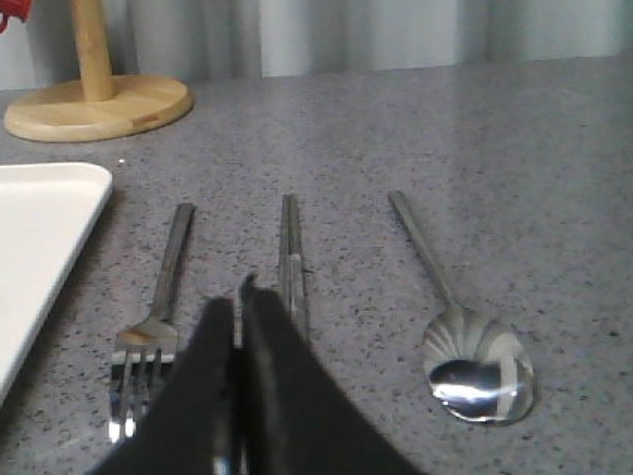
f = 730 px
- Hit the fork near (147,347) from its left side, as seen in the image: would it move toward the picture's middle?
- Yes.
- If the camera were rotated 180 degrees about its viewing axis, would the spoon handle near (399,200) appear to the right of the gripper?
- No.
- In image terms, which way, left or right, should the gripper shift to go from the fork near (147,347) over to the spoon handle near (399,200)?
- Right.
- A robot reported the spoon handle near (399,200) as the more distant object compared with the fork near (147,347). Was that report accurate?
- Yes.
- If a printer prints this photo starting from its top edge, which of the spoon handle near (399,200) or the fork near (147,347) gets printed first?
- The spoon handle.
